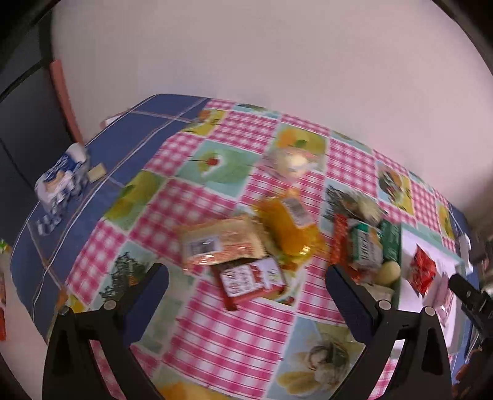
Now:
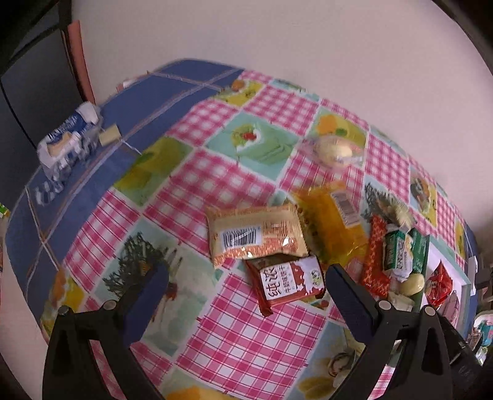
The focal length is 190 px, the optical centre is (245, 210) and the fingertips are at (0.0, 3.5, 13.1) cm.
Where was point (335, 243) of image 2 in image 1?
[289, 244]
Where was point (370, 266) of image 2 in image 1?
[335, 261]
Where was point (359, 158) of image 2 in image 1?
[314, 164]
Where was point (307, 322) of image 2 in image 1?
[275, 317]
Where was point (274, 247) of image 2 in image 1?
[233, 252]
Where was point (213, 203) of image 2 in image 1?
[183, 222]
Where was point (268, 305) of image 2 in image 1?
[231, 301]
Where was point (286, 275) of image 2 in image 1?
[246, 275]
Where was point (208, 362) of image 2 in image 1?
[189, 358]
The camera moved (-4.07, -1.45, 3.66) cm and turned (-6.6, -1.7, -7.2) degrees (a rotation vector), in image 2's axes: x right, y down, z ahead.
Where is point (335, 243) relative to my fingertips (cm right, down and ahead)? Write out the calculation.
Match in image 1: (289, 244)
Lens distortion: too large to triangulate
Depth by eye ≈ 18.7 cm
Right of the camera ≈ 9.7 cm
Down from the camera ≈ 3.5 cm
From the fingertips = (right, down, depth) - fingertips = (9.7, 3.5, 18.7) - (0.0, 3.5, 13.1) = (9.7, 0.0, 5.6) cm
Between the fingers? no
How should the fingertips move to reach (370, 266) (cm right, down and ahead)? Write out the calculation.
Match in image 1: (335, 261)
Lens distortion: too large to triangulate
Depth by eye ≈ 20.3 cm
Right of the camera ≈ 16.5 cm
Down from the camera ≈ 7.3 cm
From the fingertips = (right, down, depth) - fingertips = (16.5, 7.3, 20.3) - (0.0, 3.5, 13.1) = (16.5, 3.8, 7.2) cm
Between the fingers? no
